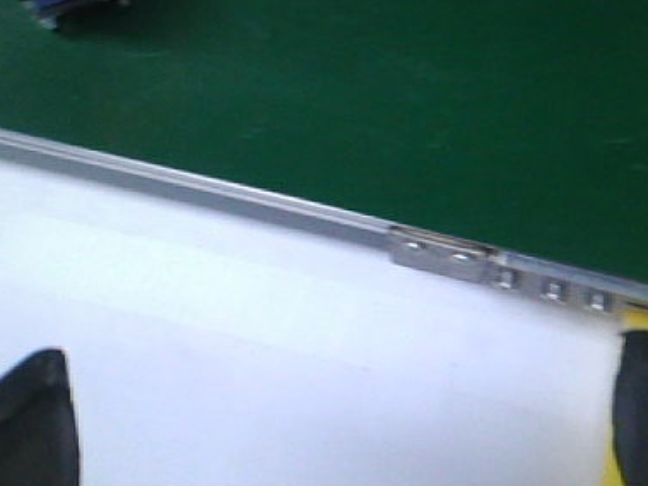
Pick the nearer of the surface at (111,346) and the surface at (522,45). The surface at (522,45) is the nearer one.
Relative to the camera, is the surface at (640,218) farther off than the surface at (176,401)? no
Which is closest to the camera between the surface at (260,2) and the surface at (573,322)? That's the surface at (260,2).
How far into the scene is the surface at (578,397), counting from the camera (millimetres)? A rough figure will do. It's roughly 320 mm from the lens.
